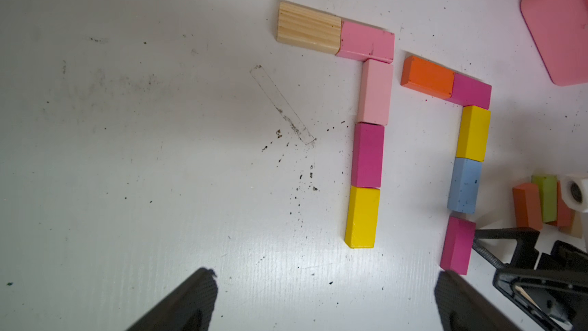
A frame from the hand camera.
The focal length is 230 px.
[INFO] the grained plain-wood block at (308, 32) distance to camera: 21.4 cm
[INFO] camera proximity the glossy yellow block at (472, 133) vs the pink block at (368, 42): the pink block
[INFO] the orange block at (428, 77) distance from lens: 25.4 cm
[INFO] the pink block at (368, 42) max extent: 5.8 cm
